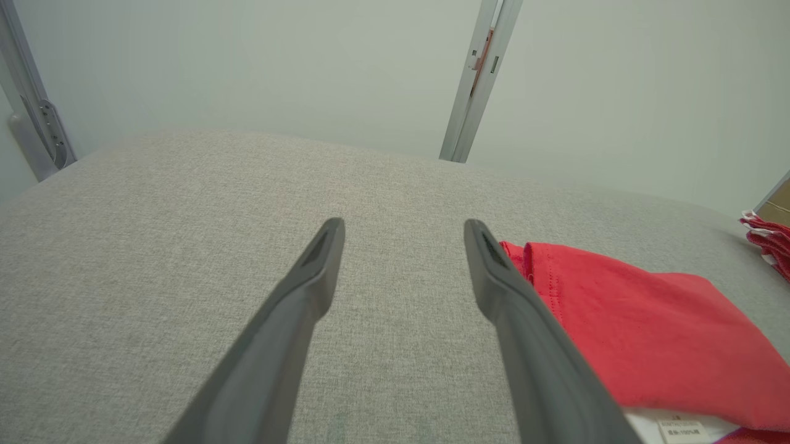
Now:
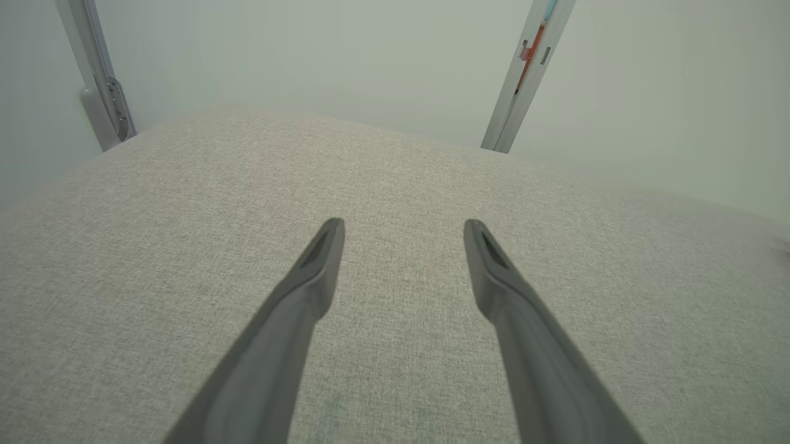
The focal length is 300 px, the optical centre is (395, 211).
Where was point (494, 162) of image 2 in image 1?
[447, 174]
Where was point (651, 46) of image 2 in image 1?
[590, 53]
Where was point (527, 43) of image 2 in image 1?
[476, 53]
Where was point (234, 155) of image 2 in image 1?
[171, 185]
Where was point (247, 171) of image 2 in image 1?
[185, 201]
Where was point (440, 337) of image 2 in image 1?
[391, 367]
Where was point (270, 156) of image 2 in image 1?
[211, 184]
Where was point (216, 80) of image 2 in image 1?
[160, 99]
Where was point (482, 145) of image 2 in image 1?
[440, 156]
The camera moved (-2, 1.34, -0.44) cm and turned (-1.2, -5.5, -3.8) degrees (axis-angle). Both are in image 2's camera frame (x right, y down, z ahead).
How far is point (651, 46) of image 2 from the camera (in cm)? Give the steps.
In image 1: (590, 53)
Lens distortion: too large to triangulate
Estimated depth ~ 59.5 cm
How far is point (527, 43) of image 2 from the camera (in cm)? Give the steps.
In image 1: (476, 53)
Lens distortion: small
Corrected for the turn = (476, 53) rotated by (1.2, 5.5, 3.8) degrees = (520, 46)
Shift in x = 520 - 527 = -7 px, too small to triangulate
Estimated depth ~ 62.2 cm
